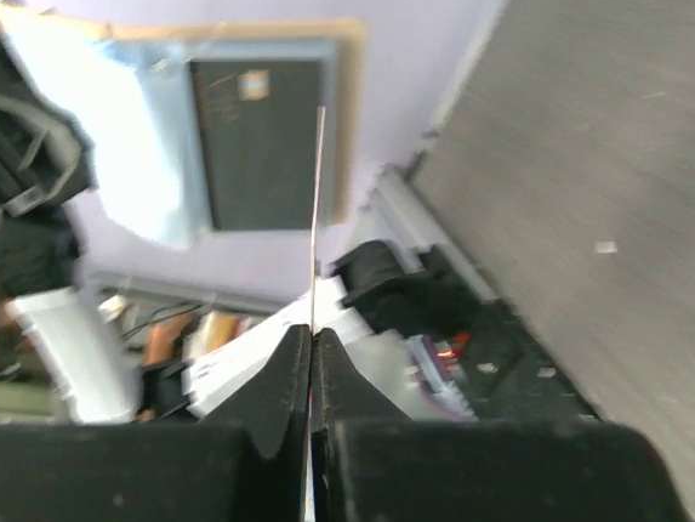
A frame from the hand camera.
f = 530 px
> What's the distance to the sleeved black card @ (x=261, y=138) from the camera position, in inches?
approximately 9.0 inches
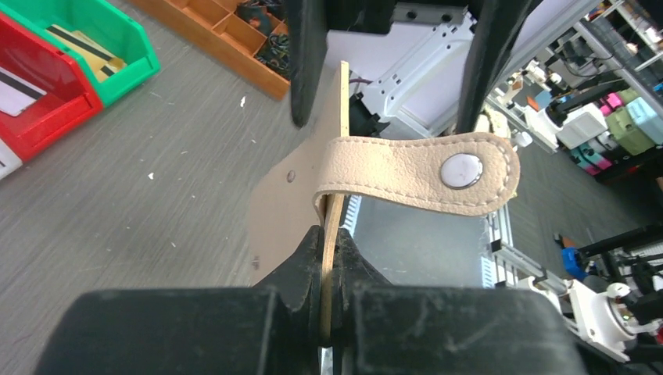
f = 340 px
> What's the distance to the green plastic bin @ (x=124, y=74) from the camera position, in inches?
approximately 18.7 inches
